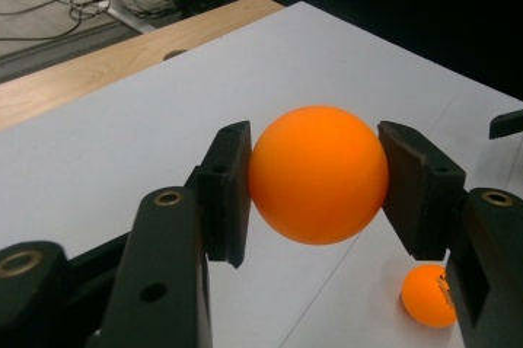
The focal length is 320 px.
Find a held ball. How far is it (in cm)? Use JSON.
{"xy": [318, 175], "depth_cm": 9.3}
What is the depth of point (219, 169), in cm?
8.5
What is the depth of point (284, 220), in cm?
10.0
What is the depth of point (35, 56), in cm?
141.6
